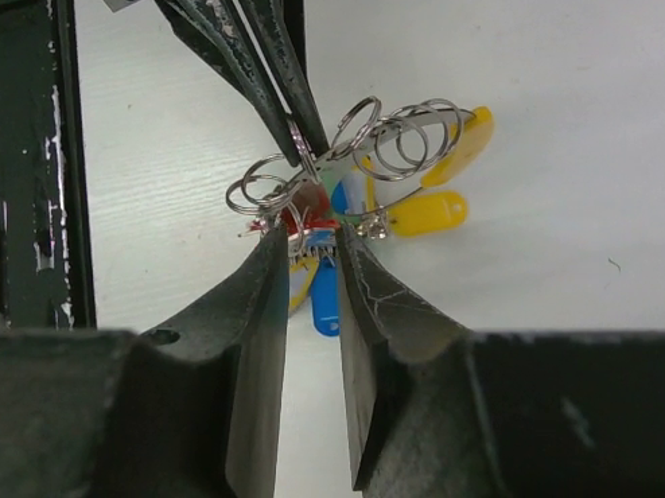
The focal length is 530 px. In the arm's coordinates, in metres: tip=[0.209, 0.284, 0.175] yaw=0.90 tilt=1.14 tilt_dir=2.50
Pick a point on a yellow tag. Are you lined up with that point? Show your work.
Yellow tag: at (440, 210)
Where the gripper would land, going straight down: (329, 276)
Offset right in the picture ≈ 0.064 m
Offset up in the picture ≈ 0.037 m
Picture right, in the arm's axes = (cos(yaw), sin(yaw)) = (cos(0.90), sin(0.90)) = (0.622, 0.783)
Picture up, in the arm's axes = (-sin(yaw), cos(yaw)) = (-0.783, 0.622)
Move = offset right × picture right + offset up × picture up = 0.064 × (0.622, 0.783) + 0.037 × (-0.783, 0.622) = (0.011, 0.073) m
New position = tip + move = (0.209, 0.284) + (0.011, 0.073) = (0.220, 0.357) m
Length of the move = √(0.011² + 0.073²) = 0.074 m
Lined up (within 0.02 m)? 0.074 ≥ 0.02, so no
